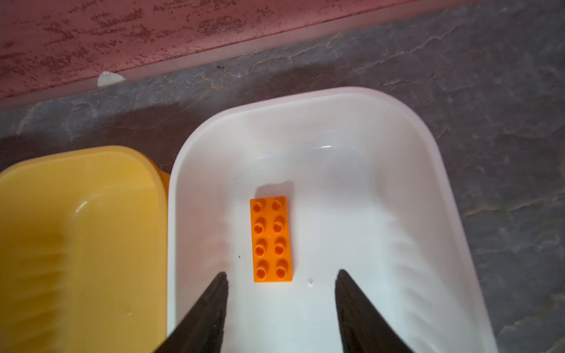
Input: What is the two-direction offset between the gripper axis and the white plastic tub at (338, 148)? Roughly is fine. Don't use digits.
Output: Right: five centimetres, up: two centimetres
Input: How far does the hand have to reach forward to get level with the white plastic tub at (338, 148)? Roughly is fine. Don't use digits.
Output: Ten centimetres
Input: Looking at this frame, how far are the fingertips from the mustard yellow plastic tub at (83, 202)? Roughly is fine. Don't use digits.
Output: Twenty-two centimetres
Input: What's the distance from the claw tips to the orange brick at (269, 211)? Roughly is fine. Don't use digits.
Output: Eight centimetres
